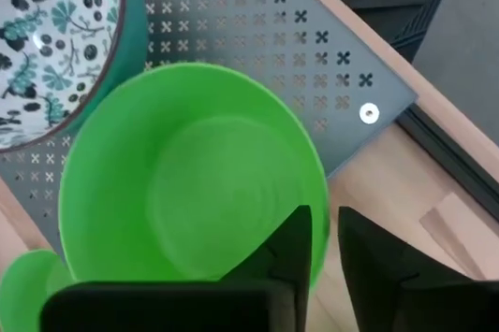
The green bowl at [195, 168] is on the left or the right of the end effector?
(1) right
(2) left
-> (2)
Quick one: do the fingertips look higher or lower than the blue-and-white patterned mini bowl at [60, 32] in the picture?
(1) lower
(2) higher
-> (1)
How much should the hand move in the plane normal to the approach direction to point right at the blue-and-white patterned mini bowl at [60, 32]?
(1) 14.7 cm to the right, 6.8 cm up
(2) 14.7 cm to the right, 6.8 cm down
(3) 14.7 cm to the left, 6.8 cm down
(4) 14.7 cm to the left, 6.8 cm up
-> (4)
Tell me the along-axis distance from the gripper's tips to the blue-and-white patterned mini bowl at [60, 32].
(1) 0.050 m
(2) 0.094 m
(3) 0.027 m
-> (2)
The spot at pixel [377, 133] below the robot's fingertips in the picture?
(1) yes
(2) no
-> (2)
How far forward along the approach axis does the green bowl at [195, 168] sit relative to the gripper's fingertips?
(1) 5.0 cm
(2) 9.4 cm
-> (1)
